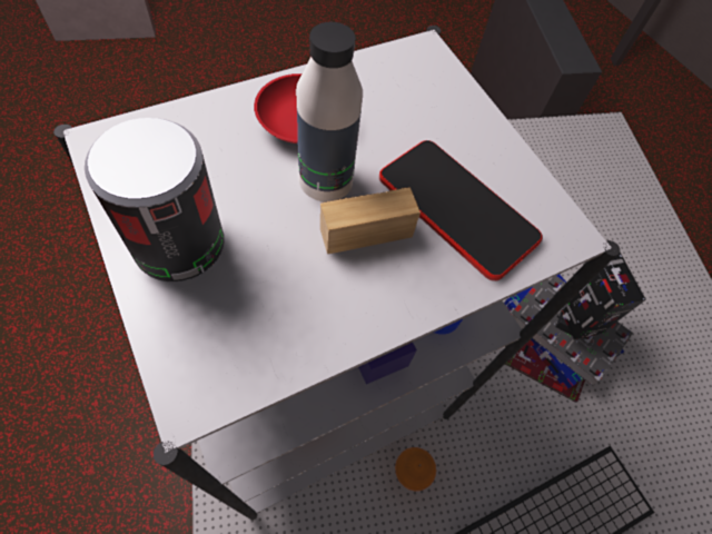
> Say which is nearer to the lens: the box seen at (603, 300) or the block seen at (368, 220).
A. the box
B. the block
B.
> Given the surface at (136, 226) and the phone seen at (463, 209), return the one farther from the camera.
A. the surface at (136, 226)
B. the phone seen at (463, 209)
B.
> If you stretched a string from the phone seen at (463, 209) straight to the block seen at (368, 220), how long would it be?
A. 3 cm
B. 6 cm
C. 4 cm
D. 10 cm
D.
